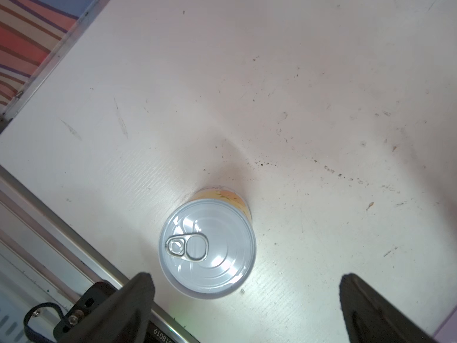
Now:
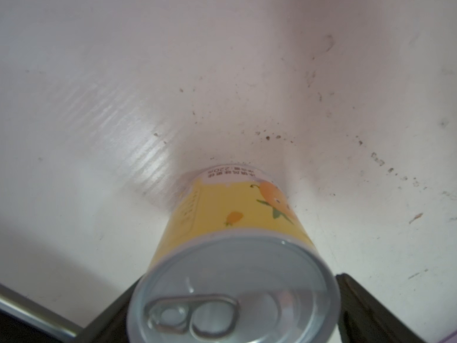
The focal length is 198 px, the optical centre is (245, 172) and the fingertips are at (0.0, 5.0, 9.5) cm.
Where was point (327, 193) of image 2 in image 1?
[303, 193]
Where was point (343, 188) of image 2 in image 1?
[312, 189]
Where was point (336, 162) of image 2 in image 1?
[303, 174]
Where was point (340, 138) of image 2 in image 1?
[303, 160]
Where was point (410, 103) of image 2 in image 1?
[338, 136]
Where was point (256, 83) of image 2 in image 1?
[252, 138]
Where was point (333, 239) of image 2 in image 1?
[315, 225]
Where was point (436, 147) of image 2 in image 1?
[364, 158]
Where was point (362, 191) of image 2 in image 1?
[325, 190]
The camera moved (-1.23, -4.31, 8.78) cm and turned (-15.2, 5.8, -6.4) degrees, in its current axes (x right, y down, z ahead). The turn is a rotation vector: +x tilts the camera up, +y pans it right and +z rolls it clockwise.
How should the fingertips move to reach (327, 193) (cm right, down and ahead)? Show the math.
Same point in image 1: (303, 193)
Lens distortion: small
With the camera's turn undone = (303, 193) rotated by (15.2, -5.8, 6.4) degrees = (282, 145)
Parallax in y = 145 − 193 = -48 px
Pixels from centre = 145 − 172 = -27 px
Depth = (focal length × move down − pixels from centre × move ahead) / parallax = (198 × (-4.31) − (-27) × 8.78) / (-48) = (-853.38 − (-237.06)) / (-48) = -616.32 / (-48) = 12.8 cm
Right of the camera ≈ 5.3 cm
Down from the camera ≈ 1.2 cm
Offset = (right, down, depth) − fingertips = (5.3, 1.2, 12.8) − (0.0, 5.0, 9.5) = (5.3, -3.8, 3.3) cm
Between the fingers? no
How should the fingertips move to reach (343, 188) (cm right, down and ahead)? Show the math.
Same point in image 1: (312, 189)
Lens distortion: small
With the camera's turn undone = (312, 189) rotated by (15.2, -5.8, 6.4) degrees = (291, 143)
Parallax in x = 291 − 343 = -52 px
Pixels from centre = 291 − 245 = 46 px
Depth = (focal length × move right − pixels from centre × move ahead) / parallax = (198 × (-1.23) − 46 × 8.78) / (-52) = (-243.54 − 403.88) / (-52) = -647.42 / (-52) = 12.5 cm
Right of the camera = (x − centre x) × depth / focal length = (343 − 245) × 12.5 / 198 = 6.2 cm
Down from the camera = (y − centre y) × depth / focal length = (188 − 172) × 12.5 / 198 = 1.0 cm
Offset = (right, down, depth) − fingertips = (6.2, 1.0, 12.5) − (0.0, 5.0, 9.5) = (6.2, -4.0, 3.0) cm
Between the fingers? no
